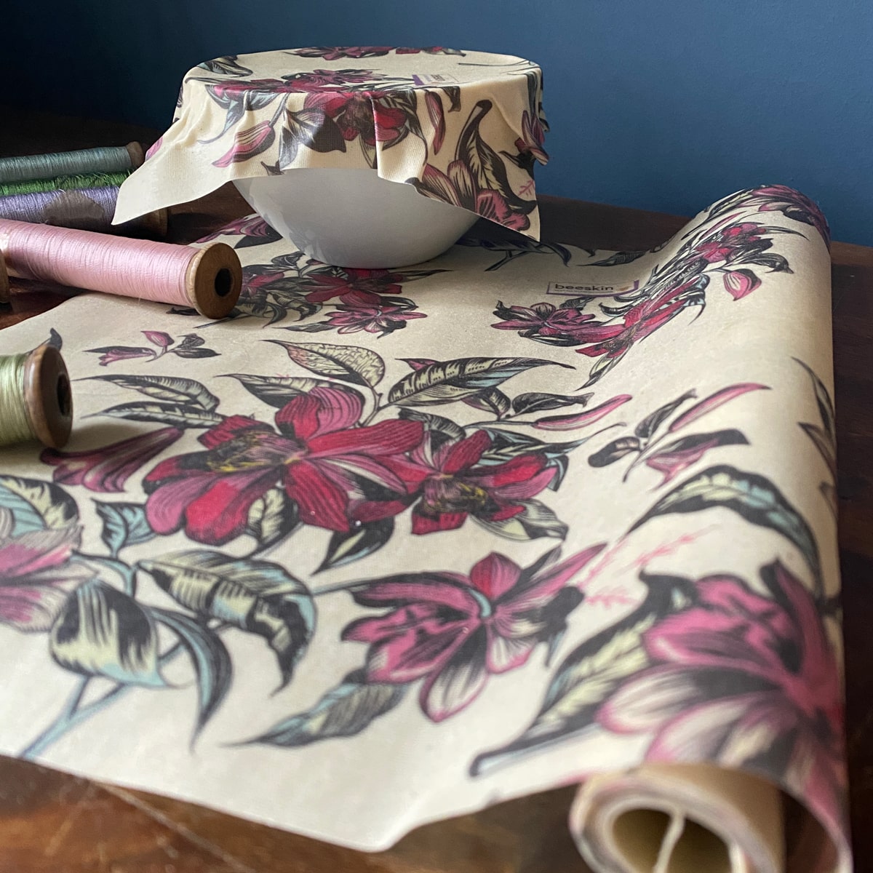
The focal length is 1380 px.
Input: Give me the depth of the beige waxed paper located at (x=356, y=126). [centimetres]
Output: around 51.2 cm
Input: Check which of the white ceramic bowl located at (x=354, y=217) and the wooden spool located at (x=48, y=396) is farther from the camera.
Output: the white ceramic bowl
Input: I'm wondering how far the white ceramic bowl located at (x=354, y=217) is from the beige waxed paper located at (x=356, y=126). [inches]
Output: around 1.9 in
